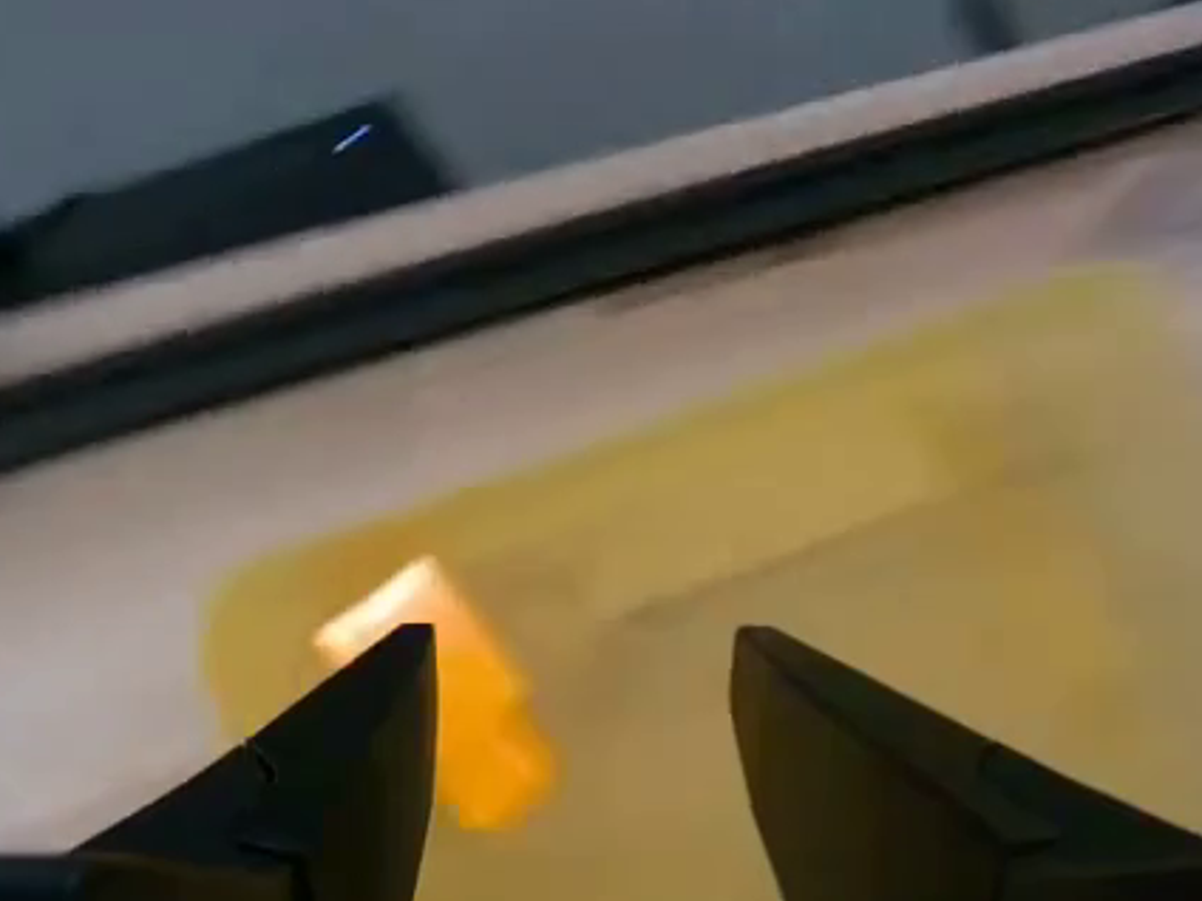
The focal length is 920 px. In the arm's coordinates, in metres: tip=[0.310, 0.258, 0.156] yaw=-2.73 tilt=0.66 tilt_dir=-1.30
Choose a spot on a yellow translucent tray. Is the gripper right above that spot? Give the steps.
Yellow translucent tray: at (973, 508)
Going straight down, the gripper lands at: (502, 729)
Gap right in the image ≈ 0.151 m
Gap up in the image ≈ 0.069 m
Image right, in the arm's axes = (cos(yaw), sin(yaw)) = (cos(-2.73), sin(-2.73)) = (-0.916, -0.400)
Image up, in the arm's axes = (-sin(yaw), cos(yaw)) = (0.400, -0.916)
Move = gap right * image right + gap up * image up = 0.151 * (-0.916, -0.400) + 0.069 * (0.400, -0.916) = (-0.111, -0.124) m
Goal = tip + move = (0.310, 0.258) + (-0.111, -0.124) = (0.199, 0.134) m
Distance to move = sqrt((-0.111)^2 + (-0.124)^2) = 0.166 m
Lined up (within 0.02 m)? 0.166 >= 0.02, so no
